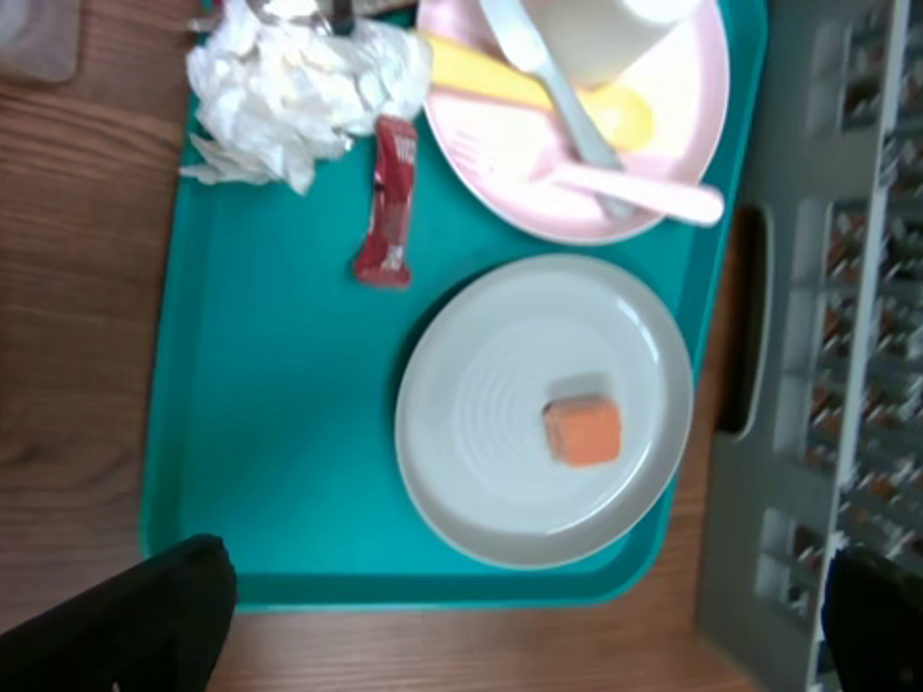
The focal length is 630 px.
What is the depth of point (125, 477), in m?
0.310
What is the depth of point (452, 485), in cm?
36.6
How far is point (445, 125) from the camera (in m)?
0.324
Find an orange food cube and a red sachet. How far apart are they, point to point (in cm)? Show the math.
Orange food cube: pixel (581, 420), depth ~ 36.4 cm
Red sachet: pixel (381, 268), depth ~ 31.8 cm
Difference in the image plane ~ 13.4 cm
Depth difference = 36.4 - 31.8 = 4.6 cm
Straight-line distance = sqrt(difference in the image plane**2 + depth difference**2) = sqrt(13.4**2 + 4.6**2) = 14.2 cm
